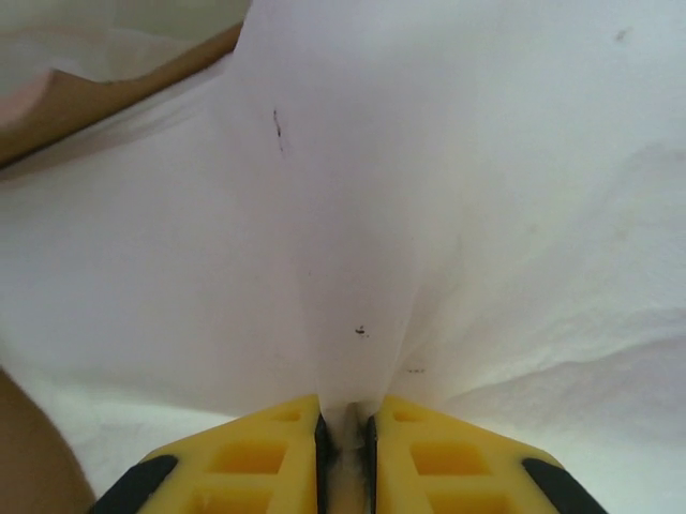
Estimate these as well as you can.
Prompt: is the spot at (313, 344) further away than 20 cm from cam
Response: no

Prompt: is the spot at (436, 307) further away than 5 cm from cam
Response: yes

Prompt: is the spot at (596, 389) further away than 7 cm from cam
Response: yes

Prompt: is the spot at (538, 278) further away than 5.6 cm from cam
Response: yes

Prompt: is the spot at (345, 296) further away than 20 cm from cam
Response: no

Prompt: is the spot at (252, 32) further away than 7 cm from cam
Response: yes

